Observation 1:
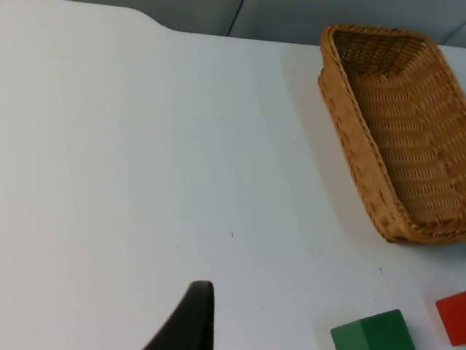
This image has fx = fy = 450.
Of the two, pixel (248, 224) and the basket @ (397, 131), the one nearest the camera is pixel (248, 224).
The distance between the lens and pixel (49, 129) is 44.7 cm.
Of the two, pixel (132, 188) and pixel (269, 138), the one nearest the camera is pixel (132, 188).
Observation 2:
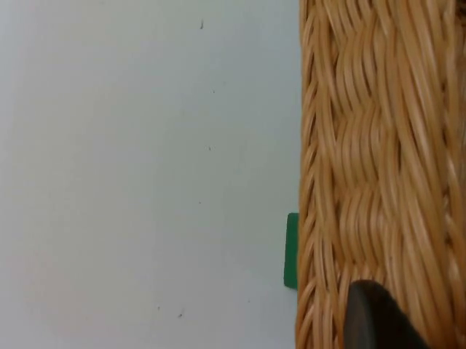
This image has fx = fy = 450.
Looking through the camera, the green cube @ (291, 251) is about 30.2 cm away.
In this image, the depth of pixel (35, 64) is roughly 24.3 cm.
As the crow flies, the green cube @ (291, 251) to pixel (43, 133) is 17.0 cm.
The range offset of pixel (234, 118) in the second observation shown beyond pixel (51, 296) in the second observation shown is 6.8 cm.
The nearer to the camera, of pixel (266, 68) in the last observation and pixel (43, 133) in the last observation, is pixel (43, 133) in the last observation.
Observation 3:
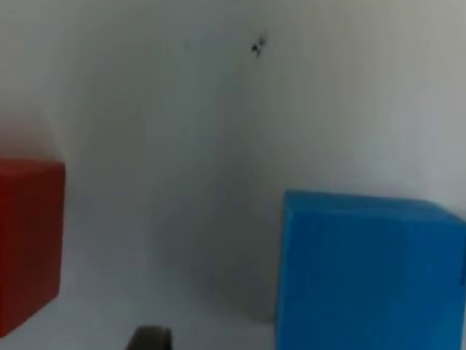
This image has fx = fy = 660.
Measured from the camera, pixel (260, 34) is 23.0 cm away.
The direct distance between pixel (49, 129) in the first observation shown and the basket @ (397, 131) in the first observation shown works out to 43.8 cm.
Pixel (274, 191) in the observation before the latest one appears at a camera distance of 31.7 cm.
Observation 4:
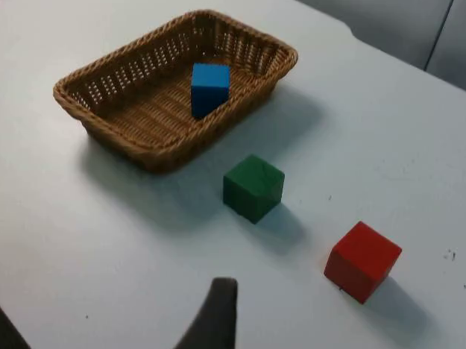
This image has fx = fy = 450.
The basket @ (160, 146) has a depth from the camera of 50.0 cm.
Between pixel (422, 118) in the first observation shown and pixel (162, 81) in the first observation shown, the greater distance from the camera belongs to pixel (422, 118) in the first observation shown.
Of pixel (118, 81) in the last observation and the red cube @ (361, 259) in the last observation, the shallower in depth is the red cube @ (361, 259) in the last observation.
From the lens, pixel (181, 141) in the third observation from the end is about 28.3 cm away.
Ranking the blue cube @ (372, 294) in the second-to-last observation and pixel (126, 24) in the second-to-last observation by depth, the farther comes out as pixel (126, 24) in the second-to-last observation.
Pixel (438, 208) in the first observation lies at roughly 57.0 cm from the camera.
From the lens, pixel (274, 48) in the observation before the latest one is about 23.0 cm away.
